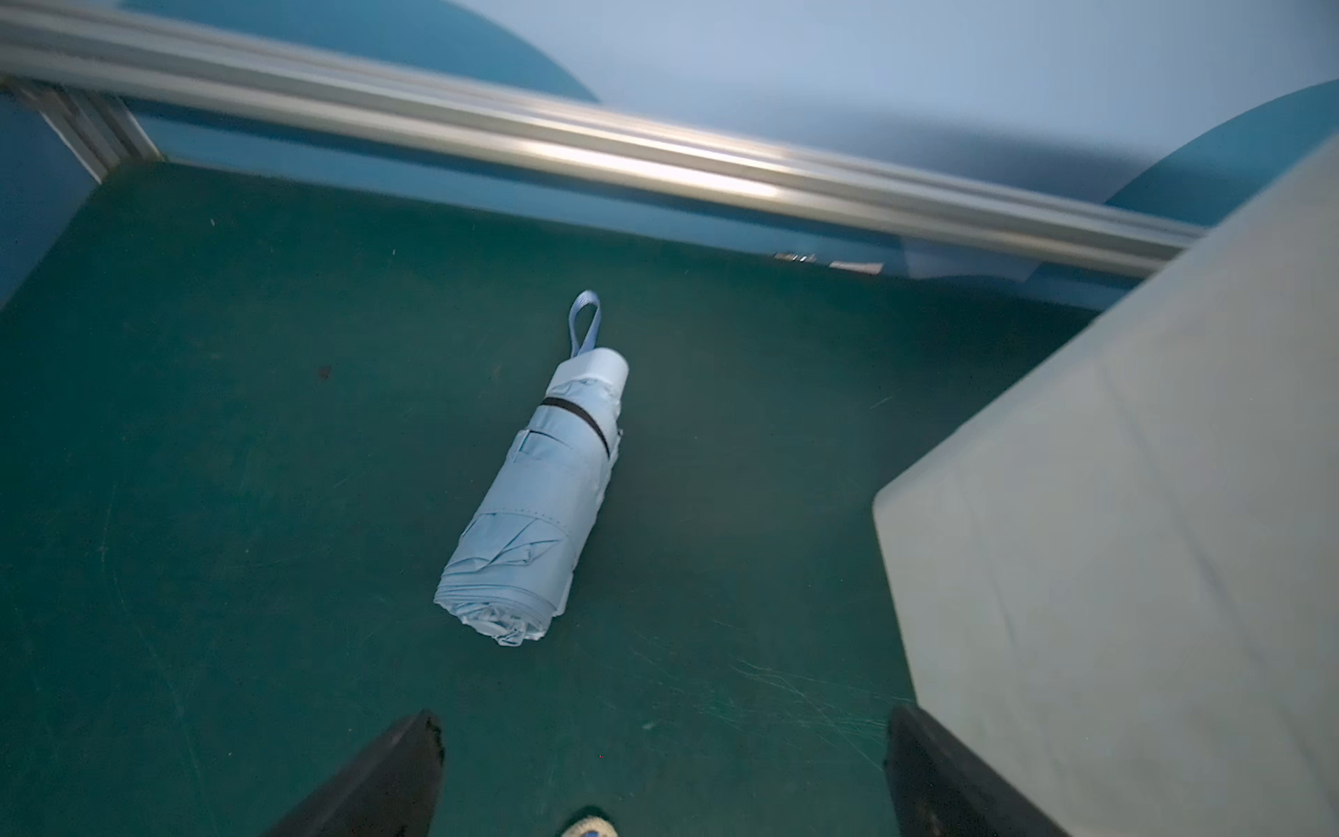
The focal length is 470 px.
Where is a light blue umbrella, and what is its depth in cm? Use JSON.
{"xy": [504, 588], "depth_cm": 20.3}
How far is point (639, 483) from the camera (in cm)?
29.0
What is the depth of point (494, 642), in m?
0.24
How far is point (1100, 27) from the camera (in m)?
0.30
